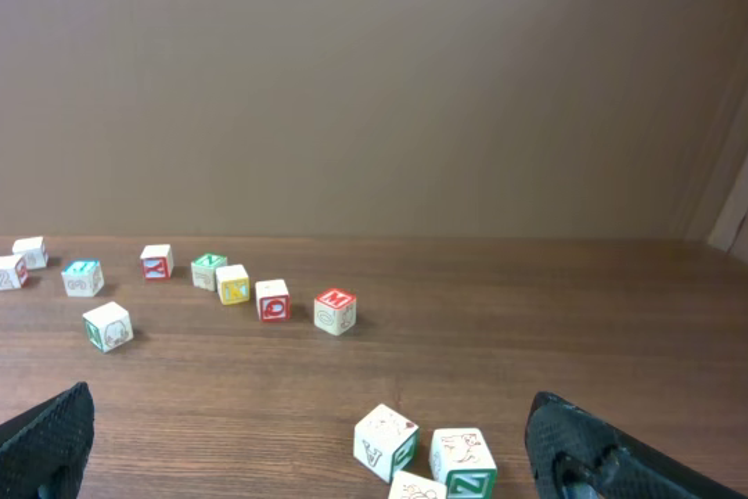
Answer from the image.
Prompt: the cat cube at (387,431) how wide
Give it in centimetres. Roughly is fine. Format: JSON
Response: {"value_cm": 4}

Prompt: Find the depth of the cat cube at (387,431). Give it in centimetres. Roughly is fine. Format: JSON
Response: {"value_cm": 29}

